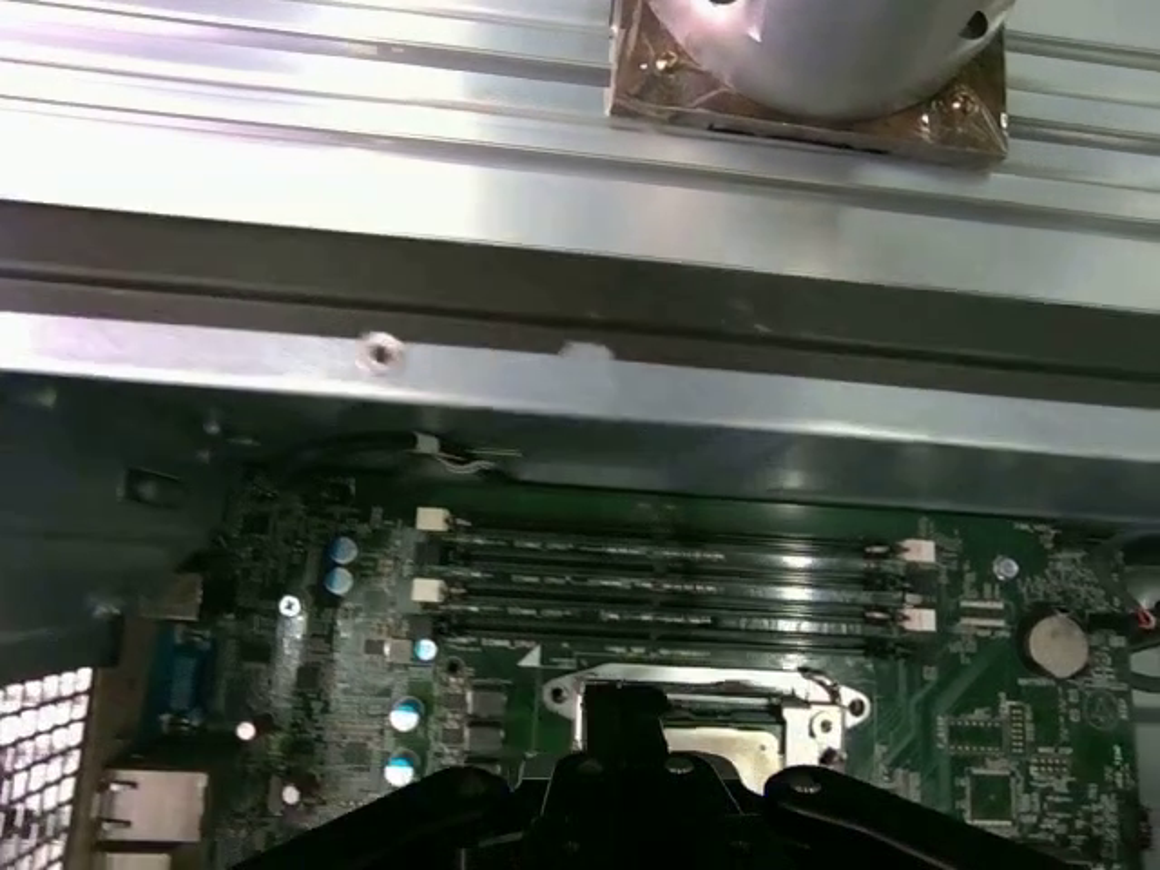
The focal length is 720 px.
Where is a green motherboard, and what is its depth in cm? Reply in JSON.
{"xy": [401, 633], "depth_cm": 21.7}
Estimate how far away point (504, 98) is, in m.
0.275
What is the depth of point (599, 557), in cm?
22.5
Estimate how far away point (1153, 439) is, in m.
0.086
